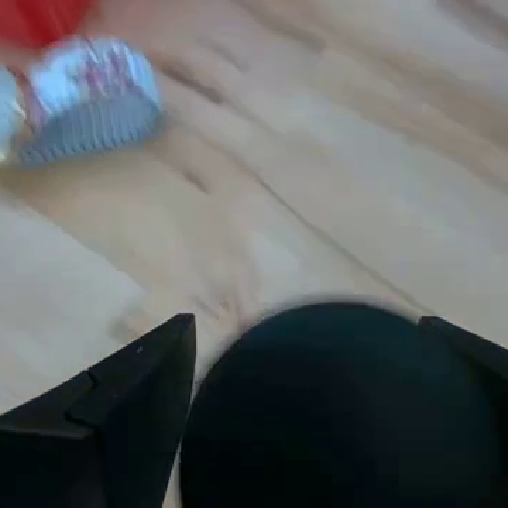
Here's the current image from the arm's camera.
The in-plane displacement between the gripper axis and the red basket at 30,21 amounts to 9.9 cm to the left and 7.8 cm up.
The range from the camera to the red basket at 30,21 is 17.1 cm.
